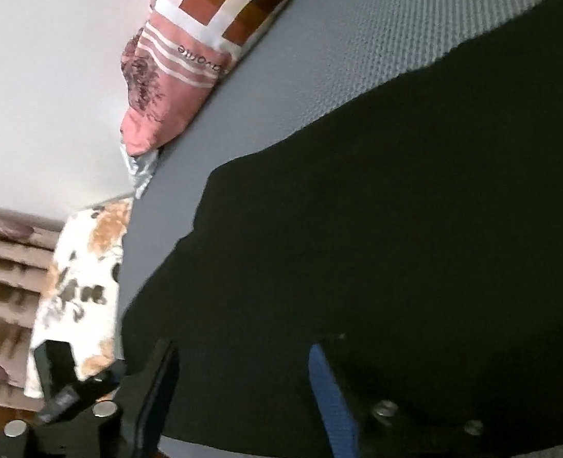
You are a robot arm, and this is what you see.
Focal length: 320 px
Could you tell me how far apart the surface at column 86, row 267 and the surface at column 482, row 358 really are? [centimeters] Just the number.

90.7

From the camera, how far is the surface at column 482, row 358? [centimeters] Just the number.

9.0

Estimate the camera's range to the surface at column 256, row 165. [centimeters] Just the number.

23.6

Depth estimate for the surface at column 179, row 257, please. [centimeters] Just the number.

29.9

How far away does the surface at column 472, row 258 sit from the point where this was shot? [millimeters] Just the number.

105

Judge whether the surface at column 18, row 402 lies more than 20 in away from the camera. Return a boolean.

true

